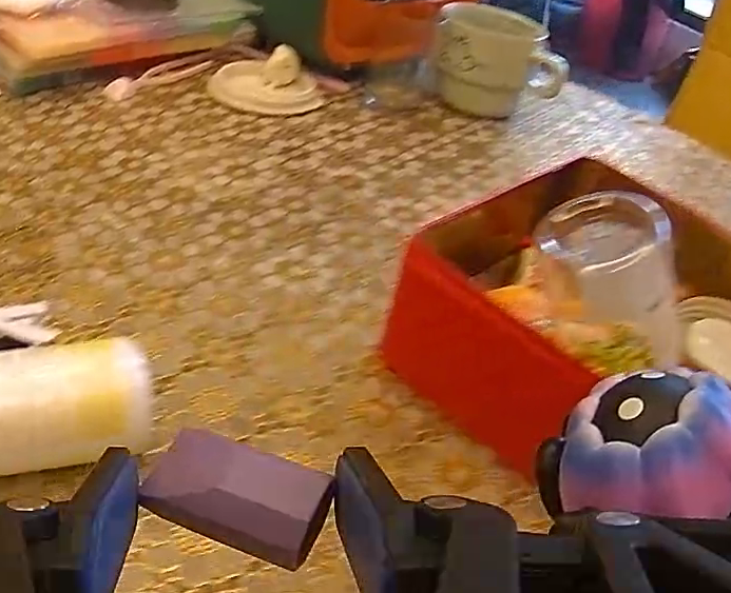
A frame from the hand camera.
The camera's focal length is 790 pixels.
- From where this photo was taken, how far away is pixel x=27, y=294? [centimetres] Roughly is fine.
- Pixel x=27, y=294 sits about 36 cm away.
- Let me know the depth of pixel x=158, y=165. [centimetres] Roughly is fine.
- Depth: 48 cm.
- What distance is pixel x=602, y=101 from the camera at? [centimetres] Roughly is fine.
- Estimated at 73 cm.
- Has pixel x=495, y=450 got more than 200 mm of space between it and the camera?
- Yes
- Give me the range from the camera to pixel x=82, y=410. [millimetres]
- Somewhere near 261 mm.
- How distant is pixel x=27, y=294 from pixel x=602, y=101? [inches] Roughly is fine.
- I get 23 in.
